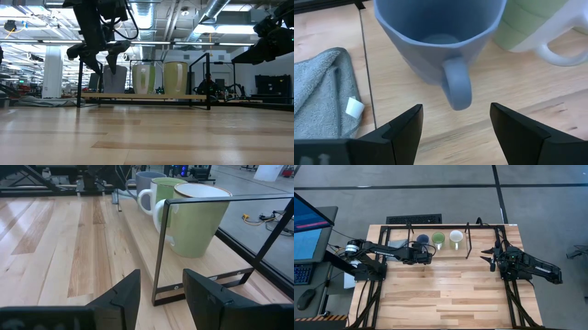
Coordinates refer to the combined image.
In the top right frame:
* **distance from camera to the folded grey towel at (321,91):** 20.3 cm
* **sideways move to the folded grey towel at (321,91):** 17.7 cm to the left
